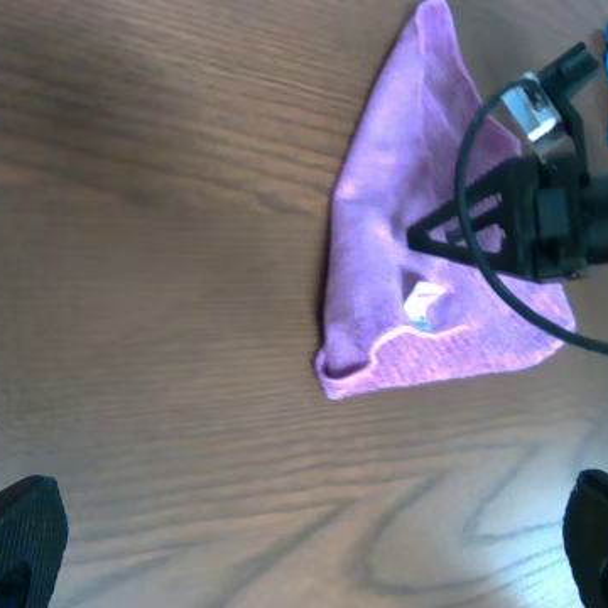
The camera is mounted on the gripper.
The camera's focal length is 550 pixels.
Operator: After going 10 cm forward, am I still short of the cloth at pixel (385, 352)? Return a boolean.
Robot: True
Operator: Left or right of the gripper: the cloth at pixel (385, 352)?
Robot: Right
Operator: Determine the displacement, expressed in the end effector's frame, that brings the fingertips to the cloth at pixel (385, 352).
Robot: 5.0 cm to the right, 10.5 cm down and 22.5 cm forward
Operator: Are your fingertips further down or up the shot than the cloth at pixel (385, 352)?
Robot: Down
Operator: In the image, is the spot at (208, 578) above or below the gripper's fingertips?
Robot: Below
